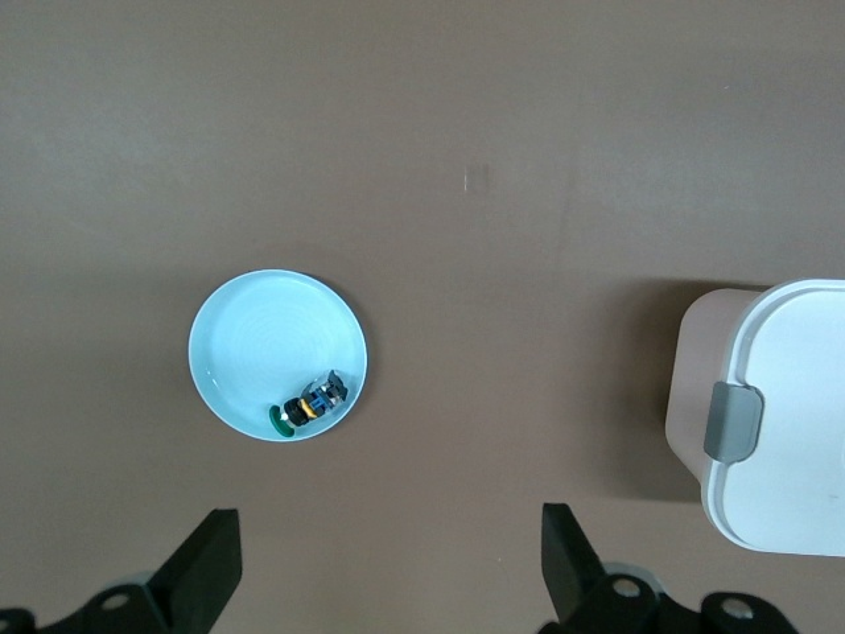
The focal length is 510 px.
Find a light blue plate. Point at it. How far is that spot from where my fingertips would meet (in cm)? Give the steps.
Where the fingertips would meet: at (394, 516), depth ≈ 16.4 cm
Light blue plate: at (273, 329), depth ≈ 54.4 cm
Ahead = object depth - fingertip depth = 54.4 - 16.4 = 38.0 cm
Right of the fingertips ≈ -15.2 cm
Down from the fingertips ≈ -5.5 cm
Straight-line distance = √(ahead² + right² + down²) = √(38.0² + (-15.2)² + (-5.5)²) = 41.3 cm
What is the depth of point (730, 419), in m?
0.407
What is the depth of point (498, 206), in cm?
52.4
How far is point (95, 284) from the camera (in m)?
0.535
